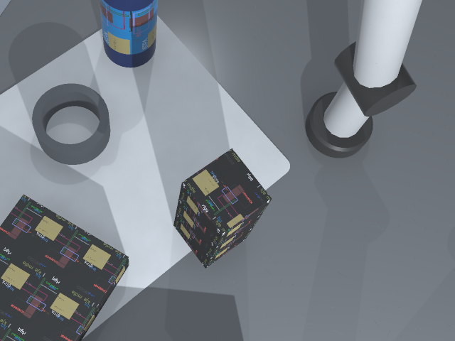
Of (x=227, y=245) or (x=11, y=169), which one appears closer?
(x=227, y=245)

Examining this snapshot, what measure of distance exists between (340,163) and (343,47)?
0.191 m

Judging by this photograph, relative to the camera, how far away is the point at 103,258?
832 millimetres

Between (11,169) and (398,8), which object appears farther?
(11,169)

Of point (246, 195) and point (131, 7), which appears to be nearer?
point (246, 195)

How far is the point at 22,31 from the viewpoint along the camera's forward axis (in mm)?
982

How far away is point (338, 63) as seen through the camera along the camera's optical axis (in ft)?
2.707

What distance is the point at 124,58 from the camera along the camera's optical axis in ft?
3.142

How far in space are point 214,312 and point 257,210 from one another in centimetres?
20.6

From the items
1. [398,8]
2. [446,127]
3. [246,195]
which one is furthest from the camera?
[446,127]

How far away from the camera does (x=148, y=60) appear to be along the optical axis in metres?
0.988

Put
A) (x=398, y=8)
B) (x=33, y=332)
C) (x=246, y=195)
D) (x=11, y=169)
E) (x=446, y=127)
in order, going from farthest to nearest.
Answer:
(x=446, y=127) → (x=11, y=169) → (x=33, y=332) → (x=246, y=195) → (x=398, y=8)

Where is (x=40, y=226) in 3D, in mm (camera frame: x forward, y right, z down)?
(835, -231, 70)

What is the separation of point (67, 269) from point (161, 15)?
1.368 feet

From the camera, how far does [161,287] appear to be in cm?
88.7

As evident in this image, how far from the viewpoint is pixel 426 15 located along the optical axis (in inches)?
42.45

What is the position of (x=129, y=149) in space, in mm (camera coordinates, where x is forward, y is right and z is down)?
(942, -137, -29)

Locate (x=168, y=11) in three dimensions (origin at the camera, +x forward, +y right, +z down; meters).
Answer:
(1.023, -0.089, -0.240)

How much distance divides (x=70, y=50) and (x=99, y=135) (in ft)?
0.543

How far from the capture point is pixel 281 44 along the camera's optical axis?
102.9 cm

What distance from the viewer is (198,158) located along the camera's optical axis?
0.950 m

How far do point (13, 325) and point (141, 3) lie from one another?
0.415 m

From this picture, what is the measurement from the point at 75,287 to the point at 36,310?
0.052 metres
